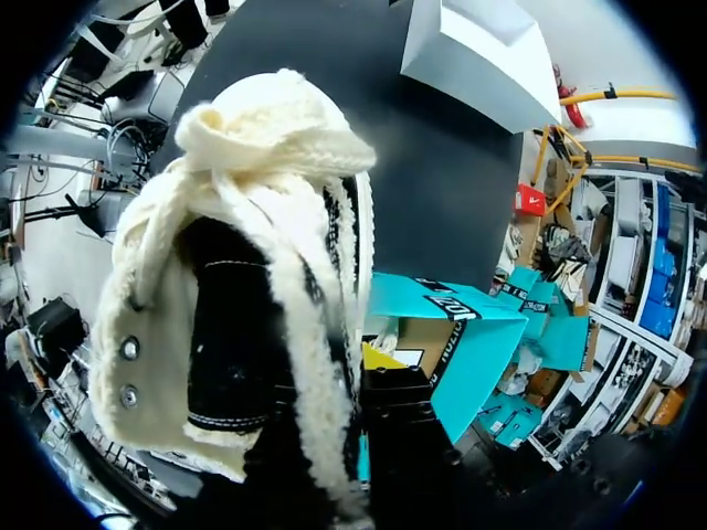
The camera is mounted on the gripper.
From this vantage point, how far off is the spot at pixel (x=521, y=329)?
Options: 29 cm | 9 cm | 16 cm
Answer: 29 cm
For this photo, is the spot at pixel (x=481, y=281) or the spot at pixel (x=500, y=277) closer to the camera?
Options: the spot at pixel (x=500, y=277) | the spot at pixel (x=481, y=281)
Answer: the spot at pixel (x=481, y=281)
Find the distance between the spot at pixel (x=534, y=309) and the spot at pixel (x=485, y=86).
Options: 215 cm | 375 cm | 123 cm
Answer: 123 cm
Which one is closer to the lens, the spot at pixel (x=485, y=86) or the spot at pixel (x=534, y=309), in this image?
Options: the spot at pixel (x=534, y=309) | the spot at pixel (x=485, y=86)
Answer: the spot at pixel (x=485, y=86)
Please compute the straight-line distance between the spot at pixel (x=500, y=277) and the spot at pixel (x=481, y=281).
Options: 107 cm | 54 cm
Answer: 107 cm
